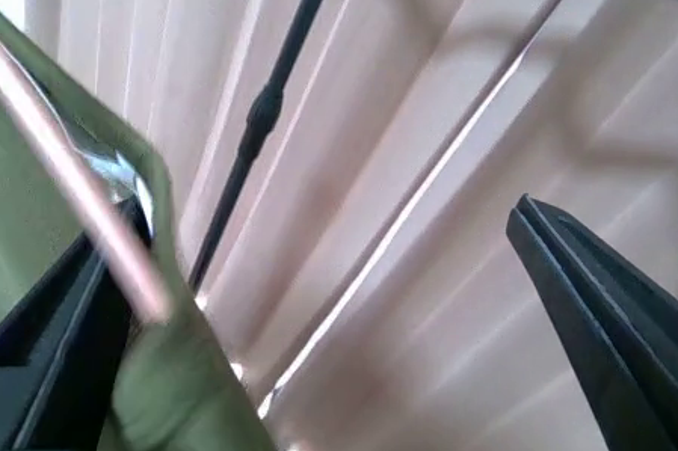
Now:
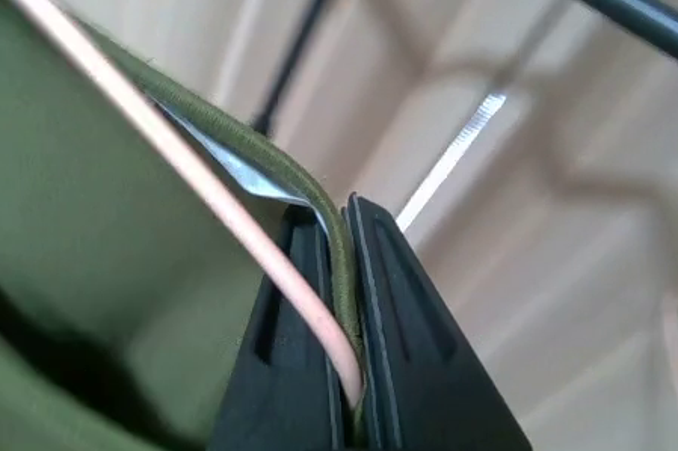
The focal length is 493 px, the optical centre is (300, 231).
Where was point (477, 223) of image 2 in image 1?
[495, 194]
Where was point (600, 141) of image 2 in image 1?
[624, 106]
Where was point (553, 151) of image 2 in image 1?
[574, 118]
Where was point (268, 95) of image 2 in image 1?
[280, 67]
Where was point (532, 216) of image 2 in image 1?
[551, 186]
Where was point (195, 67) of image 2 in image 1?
[209, 43]
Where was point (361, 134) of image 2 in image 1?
[375, 105]
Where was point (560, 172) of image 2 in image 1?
[582, 140]
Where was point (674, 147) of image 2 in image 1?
out of view
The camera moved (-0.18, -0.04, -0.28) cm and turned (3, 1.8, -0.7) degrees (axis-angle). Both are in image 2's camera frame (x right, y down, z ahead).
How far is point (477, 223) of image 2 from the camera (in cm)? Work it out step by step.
Match in image 1: (495, 194)
Lens distortion: small
Corrected for the turn = (495, 194) rotated by (-3, -1.8, 0.7) degrees = (477, 222)
Parallax in y = 222 − 223 = -1 px, too small to triangulate
Depth by eye ≈ 57.6 cm
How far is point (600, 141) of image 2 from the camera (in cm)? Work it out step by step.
Match in image 1: (624, 106)
Lens distortion: small
Corrected for the turn = (624, 106) rotated by (-3, -1.8, 0.7) degrees = (600, 139)
Parallax in y = 139 − 141 = -2 px, too small to triangulate
Depth by eye ≈ 46.8 cm
